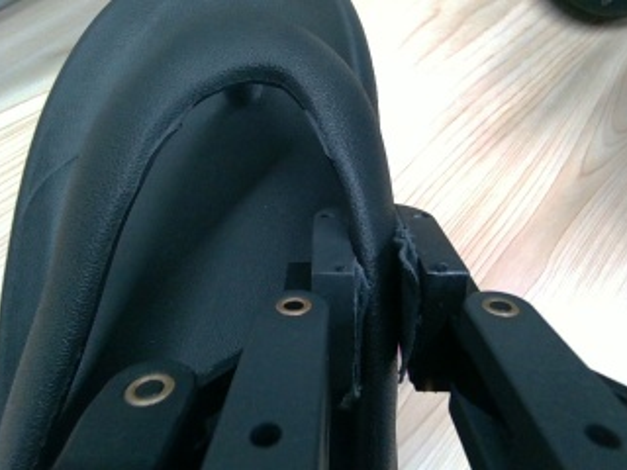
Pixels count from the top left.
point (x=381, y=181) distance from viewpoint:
82 mm
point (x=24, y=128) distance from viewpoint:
182 mm
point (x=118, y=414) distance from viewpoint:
54 mm
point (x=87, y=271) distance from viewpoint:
75 mm
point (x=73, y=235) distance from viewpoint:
75 mm
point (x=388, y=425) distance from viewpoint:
86 mm
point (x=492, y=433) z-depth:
61 mm
